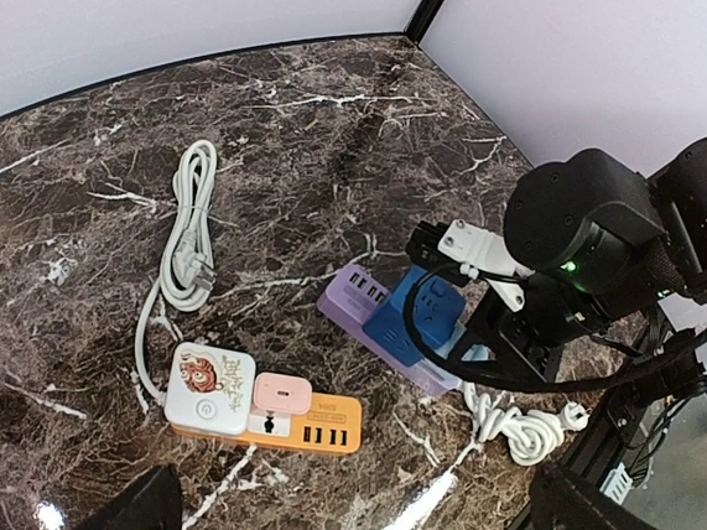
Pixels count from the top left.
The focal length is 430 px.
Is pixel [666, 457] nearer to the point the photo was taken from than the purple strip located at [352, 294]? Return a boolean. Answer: false
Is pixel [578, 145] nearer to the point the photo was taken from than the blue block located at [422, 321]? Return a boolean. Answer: false
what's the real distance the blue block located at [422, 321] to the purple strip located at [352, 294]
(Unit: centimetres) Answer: 8.4
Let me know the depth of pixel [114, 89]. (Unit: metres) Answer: 0.459
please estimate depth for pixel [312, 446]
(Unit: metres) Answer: 0.322
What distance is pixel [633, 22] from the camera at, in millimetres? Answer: 500
